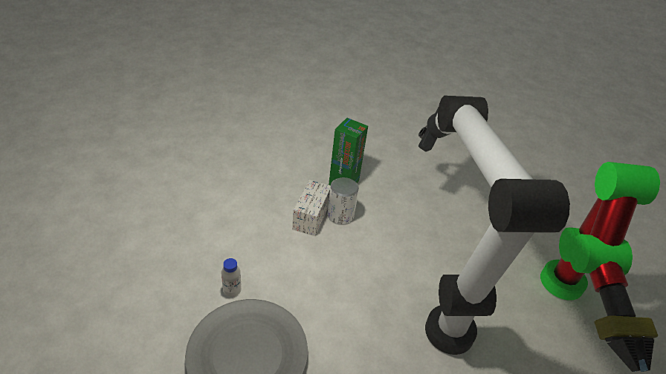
[INFO] depth separation the bottle @ (x=231, y=277) to the surface at (x=358, y=167): 0.32 m.
[INFO] distance between the can @ (x=343, y=200) and the box @ (x=311, y=208): 0.08 m.
[INFO] farther from camera (the box @ (x=311, y=208) vs the surface at (x=326, y=169)): The surface at (x=326, y=169).
[INFO] less depth (the surface at (x=406, y=35) vs the surface at (x=351, y=162)): The surface at (x=351, y=162).
